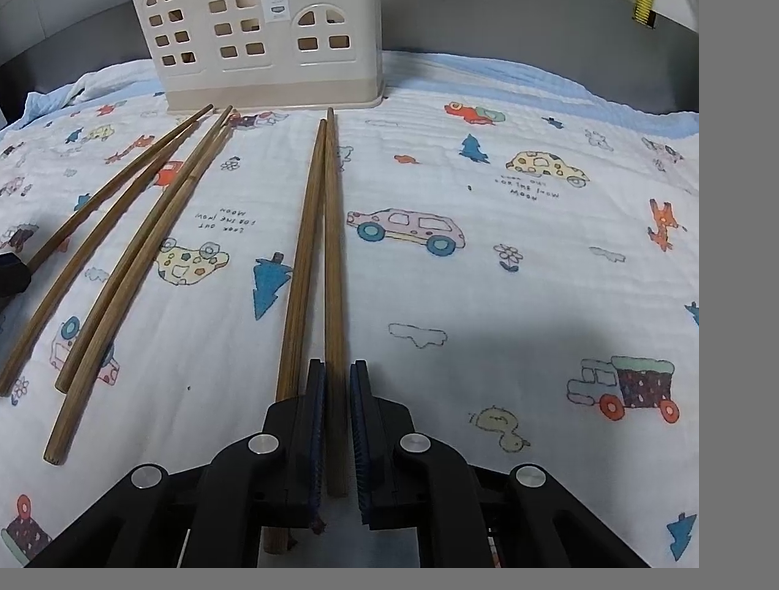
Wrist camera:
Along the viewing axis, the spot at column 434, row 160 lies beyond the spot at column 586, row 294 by 65 millimetres.
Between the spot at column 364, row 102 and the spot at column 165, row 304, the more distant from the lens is the spot at column 364, row 102.
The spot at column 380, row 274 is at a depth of 159 millimetres.
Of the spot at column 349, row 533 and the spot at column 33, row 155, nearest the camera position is the spot at column 349, row 533.
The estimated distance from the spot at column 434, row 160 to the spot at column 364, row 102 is 89 millimetres.
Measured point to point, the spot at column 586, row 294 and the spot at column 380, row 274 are 95 millimetres apart.
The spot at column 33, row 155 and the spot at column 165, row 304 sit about 333 millimetres from each other.
